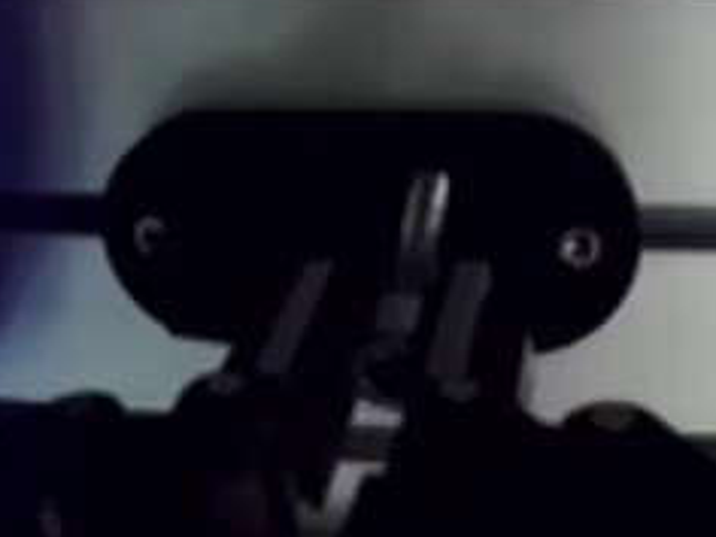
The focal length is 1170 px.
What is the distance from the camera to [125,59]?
22.4 cm

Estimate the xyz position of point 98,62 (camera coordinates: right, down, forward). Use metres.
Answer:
(-0.052, -0.040, 0.225)

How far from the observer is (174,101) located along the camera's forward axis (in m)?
0.225

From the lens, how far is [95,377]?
0.253 meters

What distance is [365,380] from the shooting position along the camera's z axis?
175mm

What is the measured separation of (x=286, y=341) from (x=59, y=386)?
0.388 ft

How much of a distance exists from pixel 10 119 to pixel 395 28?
0.276 ft

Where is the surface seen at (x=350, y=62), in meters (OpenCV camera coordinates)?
(-0.002, -0.038, 0.215)

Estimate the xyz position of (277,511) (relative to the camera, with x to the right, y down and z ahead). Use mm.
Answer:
(-10, 29, 137)

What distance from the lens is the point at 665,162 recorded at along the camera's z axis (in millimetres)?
209

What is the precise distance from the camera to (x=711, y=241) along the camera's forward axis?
21.7 cm

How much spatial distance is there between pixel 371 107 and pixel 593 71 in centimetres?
4.2

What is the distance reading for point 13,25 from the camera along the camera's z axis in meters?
0.226

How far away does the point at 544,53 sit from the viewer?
0.679 ft

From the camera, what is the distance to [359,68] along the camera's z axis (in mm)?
215
